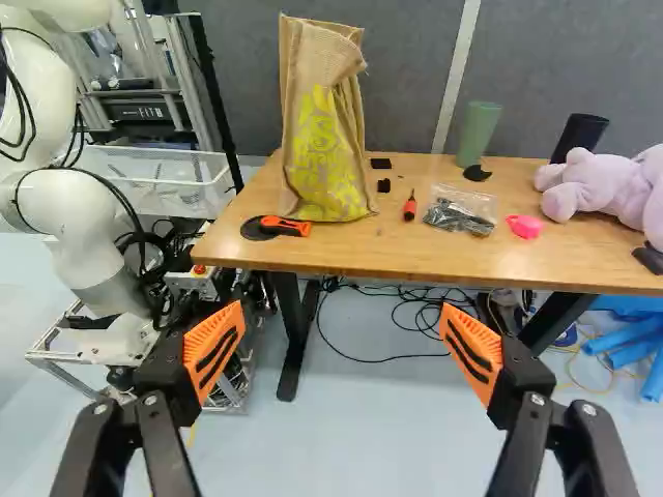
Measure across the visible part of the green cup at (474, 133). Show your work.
True size ≈ 7.7 cm
Endpoints: (462, 130), (489, 138)
Size in the image = √((489 − 462)² + (138 − 130)²) = 28 px
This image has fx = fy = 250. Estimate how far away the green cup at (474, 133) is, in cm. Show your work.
Depth = focal length × true size / size in the image = 250 × 7.7 / 28 = 68.8 cm
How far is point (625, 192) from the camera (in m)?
0.493
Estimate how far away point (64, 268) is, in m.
0.405
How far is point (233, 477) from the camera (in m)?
0.709
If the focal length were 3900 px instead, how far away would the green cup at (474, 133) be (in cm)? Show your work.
Depth = focal length × true size / size in the image = 3900 × 7.7 / 28 = 1072.5 cm
